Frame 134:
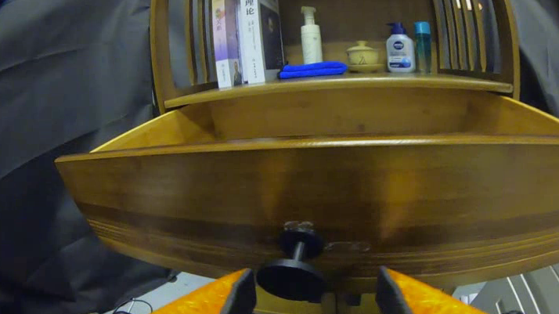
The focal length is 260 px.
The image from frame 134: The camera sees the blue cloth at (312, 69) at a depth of 47.5 centimetres.
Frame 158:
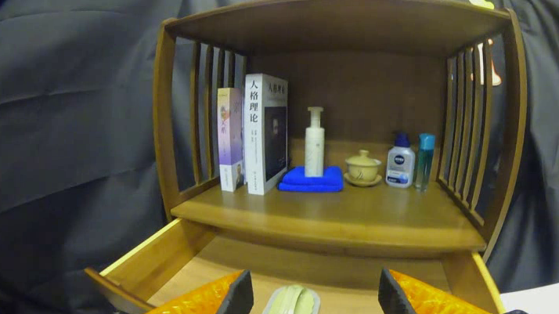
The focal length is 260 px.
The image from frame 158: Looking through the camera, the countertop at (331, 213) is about 40.3 centimetres away.
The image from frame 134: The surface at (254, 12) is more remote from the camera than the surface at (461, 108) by 8.3 centimetres.
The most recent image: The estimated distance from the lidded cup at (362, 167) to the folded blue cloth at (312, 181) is 11.1 centimetres.
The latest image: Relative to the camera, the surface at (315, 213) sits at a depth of 40.7 centimetres.
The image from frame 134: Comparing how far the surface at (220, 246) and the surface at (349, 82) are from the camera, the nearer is the surface at (220, 246).
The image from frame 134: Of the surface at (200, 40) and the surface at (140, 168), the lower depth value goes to the surface at (140, 168).
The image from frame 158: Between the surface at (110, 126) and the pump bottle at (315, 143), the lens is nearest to the pump bottle at (315, 143).
